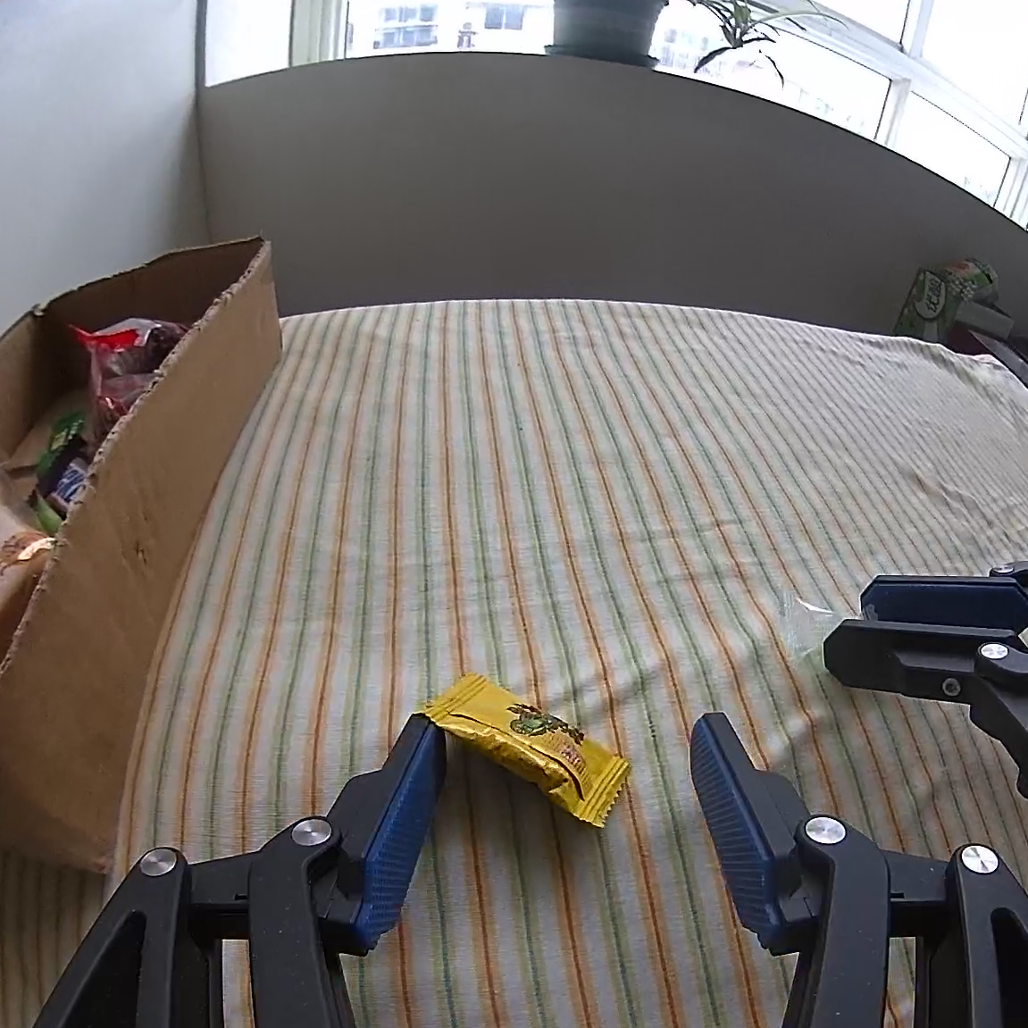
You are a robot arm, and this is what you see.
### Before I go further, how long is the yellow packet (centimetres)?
Around 4.5 centimetres.

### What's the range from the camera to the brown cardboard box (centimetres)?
Around 11.5 centimetres.

